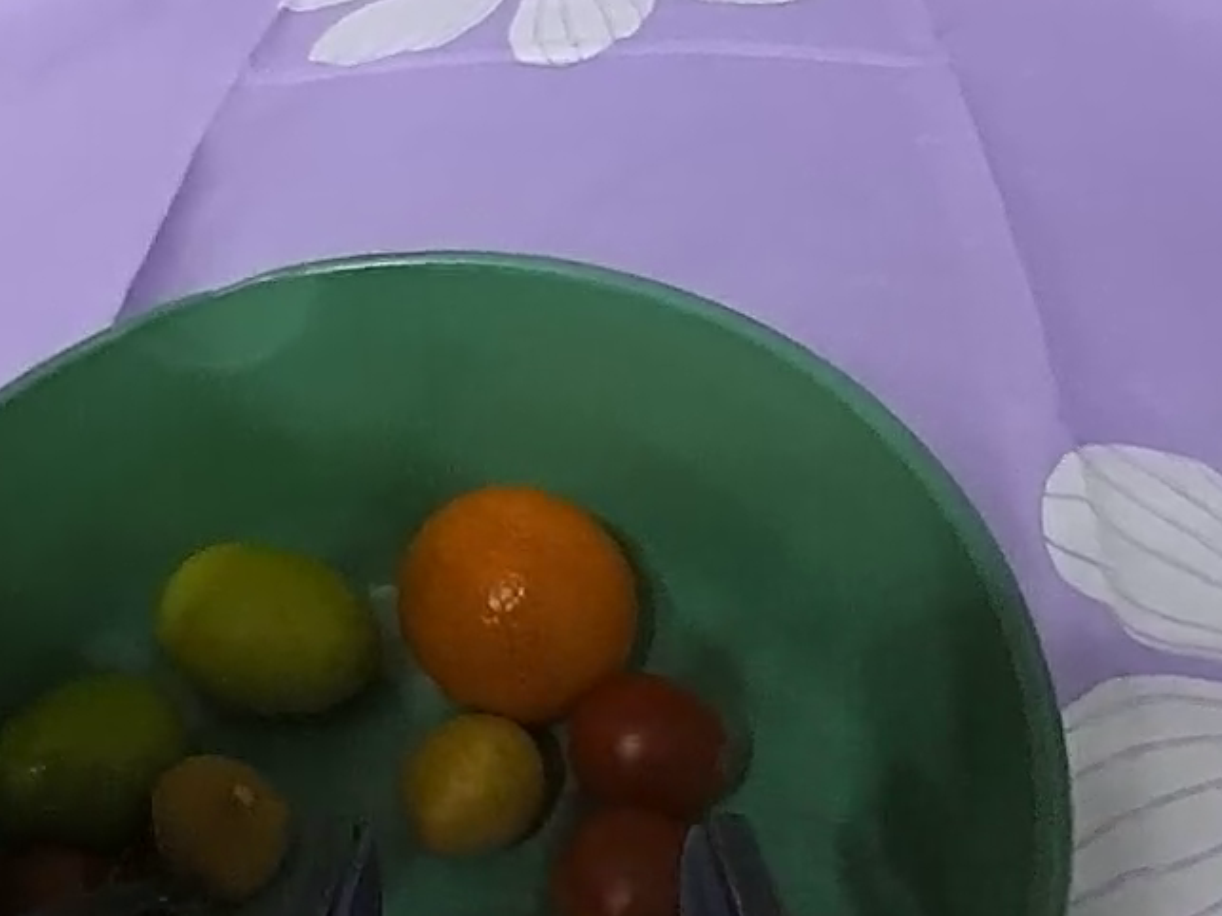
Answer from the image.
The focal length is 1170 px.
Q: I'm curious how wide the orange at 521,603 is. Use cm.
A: 4.3
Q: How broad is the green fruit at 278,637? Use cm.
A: 3.3
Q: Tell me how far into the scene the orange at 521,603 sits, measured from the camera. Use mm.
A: 210
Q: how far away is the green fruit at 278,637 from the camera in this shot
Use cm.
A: 22.3
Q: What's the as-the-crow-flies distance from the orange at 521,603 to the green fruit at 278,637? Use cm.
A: 5.0
